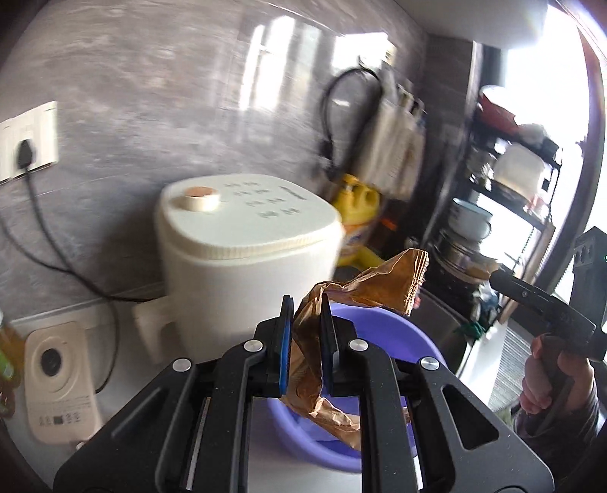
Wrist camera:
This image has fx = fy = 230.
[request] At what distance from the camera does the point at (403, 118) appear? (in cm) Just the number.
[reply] 46.0
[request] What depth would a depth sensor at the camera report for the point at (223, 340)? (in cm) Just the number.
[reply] 21.2
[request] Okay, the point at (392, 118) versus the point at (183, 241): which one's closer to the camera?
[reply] point at (183, 241)
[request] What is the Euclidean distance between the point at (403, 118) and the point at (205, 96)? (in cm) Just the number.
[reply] 43.2
